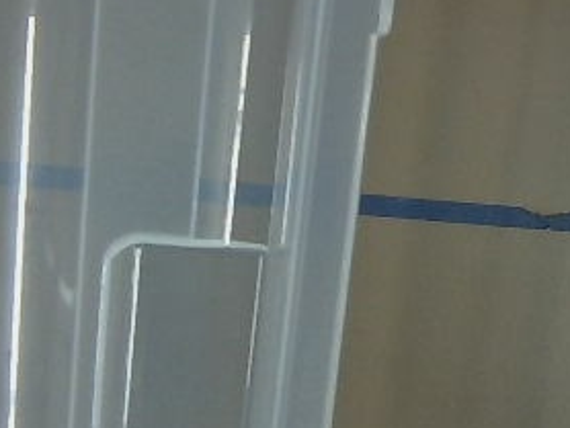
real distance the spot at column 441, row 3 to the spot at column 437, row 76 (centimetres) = 3
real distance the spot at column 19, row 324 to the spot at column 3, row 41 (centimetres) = 12
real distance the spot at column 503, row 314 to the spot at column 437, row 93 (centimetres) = 11
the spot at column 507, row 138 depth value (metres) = 0.42
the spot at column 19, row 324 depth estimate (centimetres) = 42
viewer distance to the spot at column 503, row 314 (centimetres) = 45
